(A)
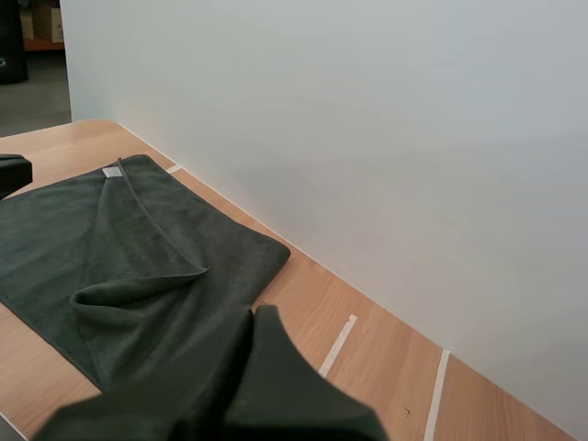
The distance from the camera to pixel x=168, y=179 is 0.678 m.
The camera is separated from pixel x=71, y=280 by 0.459 m.
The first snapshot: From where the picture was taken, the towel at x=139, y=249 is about 0.535 m away.
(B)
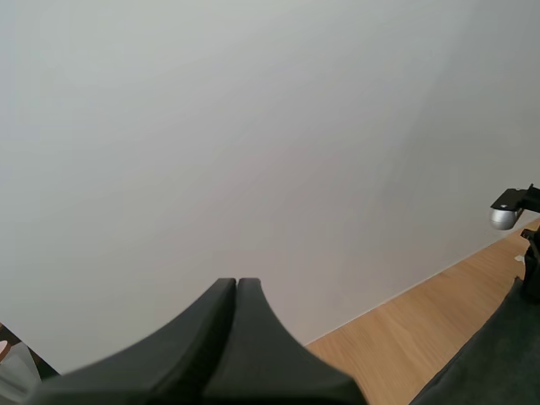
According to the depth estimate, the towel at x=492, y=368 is 0.424 m from the camera.
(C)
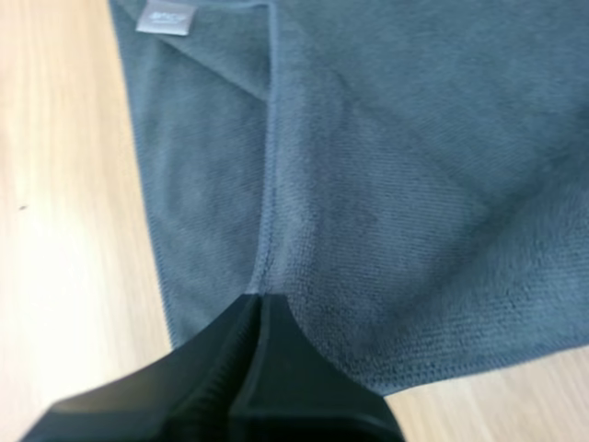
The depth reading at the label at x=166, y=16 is 0.236 m.
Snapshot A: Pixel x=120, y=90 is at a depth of 0.712 m.
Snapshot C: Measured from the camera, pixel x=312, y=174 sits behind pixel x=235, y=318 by 0.099 m.
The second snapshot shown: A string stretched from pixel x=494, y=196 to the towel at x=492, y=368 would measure 0.300 m.
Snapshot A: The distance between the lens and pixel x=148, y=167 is 0.679 m.
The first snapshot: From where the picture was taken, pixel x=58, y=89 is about 2.053 m away.
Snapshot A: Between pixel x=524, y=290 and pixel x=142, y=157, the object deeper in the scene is pixel x=142, y=157.
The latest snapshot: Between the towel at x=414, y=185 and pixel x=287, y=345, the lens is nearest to pixel x=287, y=345.
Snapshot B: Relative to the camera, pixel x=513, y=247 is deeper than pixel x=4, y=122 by 0.125 m.
